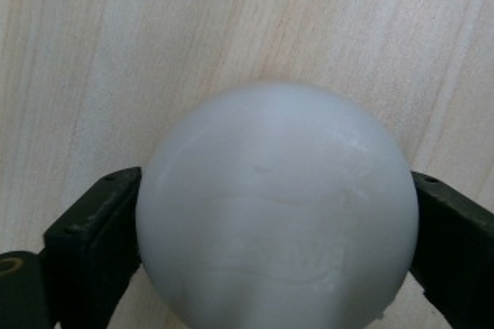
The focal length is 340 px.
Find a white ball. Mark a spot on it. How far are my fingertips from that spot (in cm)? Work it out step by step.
Where the fingertips would meet: at (264, 189), depth ≈ 11.4 cm
White ball: at (278, 212), depth ≈ 6.9 cm
Ahead = object depth − fingertip depth = 6.9 − 11.4 = -4.5 cm
Right of the fingertips ≈ -0.1 cm
Down from the fingertips ≈ 0.2 cm
Distance = √(ahead² + right² + down²) = √((-4.5)² + (-0.1)² + 0.2²) = 4.5 cm
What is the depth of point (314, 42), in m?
0.10
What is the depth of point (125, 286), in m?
0.08
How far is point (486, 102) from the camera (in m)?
0.10
